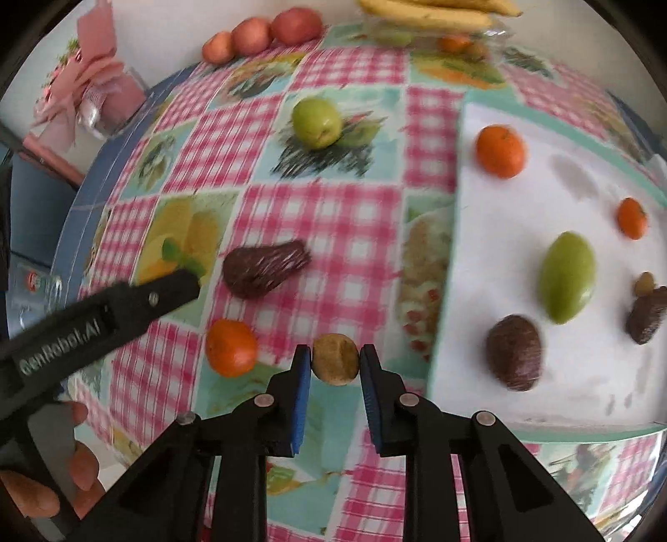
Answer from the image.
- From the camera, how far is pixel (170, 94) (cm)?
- 30.8 centimeters
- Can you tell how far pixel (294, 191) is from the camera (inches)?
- 7.1 inches
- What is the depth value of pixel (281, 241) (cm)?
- 17.2 centimeters
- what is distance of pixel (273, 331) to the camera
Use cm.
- 15.8 centimeters
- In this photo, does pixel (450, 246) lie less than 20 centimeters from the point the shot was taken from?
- yes
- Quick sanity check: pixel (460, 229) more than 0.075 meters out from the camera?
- yes
